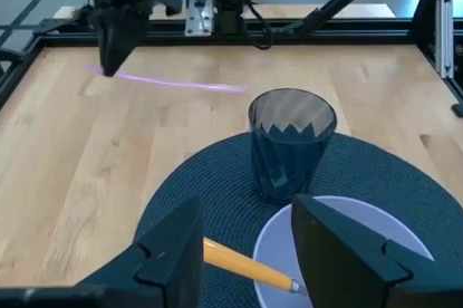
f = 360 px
The left/right displacement of the bowl at (x=287, y=307) relative to the tool tip is 0.052 m right.
The dark translucent cup at (x=291, y=116) sits 0.318 m from the gripper's fingertips.
The horizontal and vertical correction to target the handle at (x=222, y=257) is 0.003 m left and 0.103 m down.
Measured along the approach axis, the fingertips are short of the handle at (x=222, y=257) by 0.112 m.
